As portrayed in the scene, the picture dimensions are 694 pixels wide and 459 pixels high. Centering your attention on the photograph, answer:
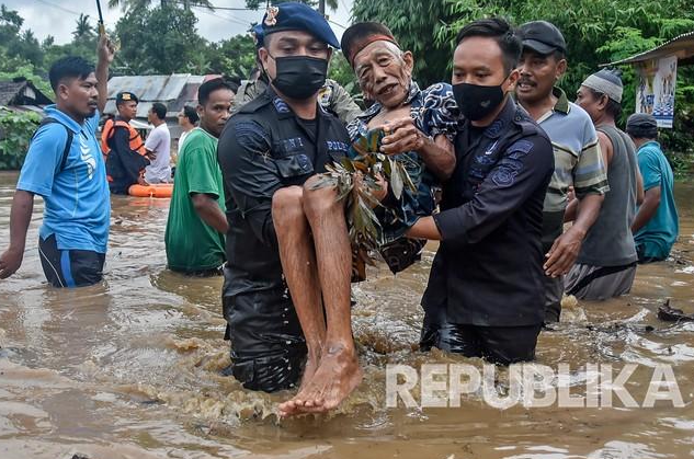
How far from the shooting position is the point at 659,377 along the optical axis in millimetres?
3621

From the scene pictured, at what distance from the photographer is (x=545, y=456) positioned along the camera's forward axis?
2714 mm

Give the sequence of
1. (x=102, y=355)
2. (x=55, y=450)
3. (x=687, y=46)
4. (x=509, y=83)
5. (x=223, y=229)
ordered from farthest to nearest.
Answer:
(x=687, y=46) → (x=223, y=229) → (x=102, y=355) → (x=509, y=83) → (x=55, y=450)

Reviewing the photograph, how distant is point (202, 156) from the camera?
5.63 metres

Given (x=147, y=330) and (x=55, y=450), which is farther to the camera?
(x=147, y=330)

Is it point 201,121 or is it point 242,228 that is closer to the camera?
point 242,228

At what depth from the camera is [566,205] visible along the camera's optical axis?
4.32 metres

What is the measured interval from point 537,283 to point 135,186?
997 cm

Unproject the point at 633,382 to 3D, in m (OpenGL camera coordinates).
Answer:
(1.39, -0.75, -3.56)

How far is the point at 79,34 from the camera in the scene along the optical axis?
72877 millimetres

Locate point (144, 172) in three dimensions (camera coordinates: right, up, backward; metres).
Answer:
(-3.53, 0.99, -13.09)

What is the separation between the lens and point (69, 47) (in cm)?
6867

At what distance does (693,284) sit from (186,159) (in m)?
4.23

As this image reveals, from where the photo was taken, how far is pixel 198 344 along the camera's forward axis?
14.7 ft

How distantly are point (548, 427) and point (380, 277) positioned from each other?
3.68 m

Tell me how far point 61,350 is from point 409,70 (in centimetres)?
262

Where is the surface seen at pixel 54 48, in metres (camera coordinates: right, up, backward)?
(-26.54, 16.42, -68.47)

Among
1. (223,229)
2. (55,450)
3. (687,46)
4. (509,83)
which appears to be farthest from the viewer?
(687,46)

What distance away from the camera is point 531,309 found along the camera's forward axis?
338 centimetres

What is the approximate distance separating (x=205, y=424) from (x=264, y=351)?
1.51 feet

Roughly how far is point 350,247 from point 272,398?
31.2 inches

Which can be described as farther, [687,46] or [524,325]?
[687,46]

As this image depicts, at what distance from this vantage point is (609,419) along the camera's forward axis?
121 inches
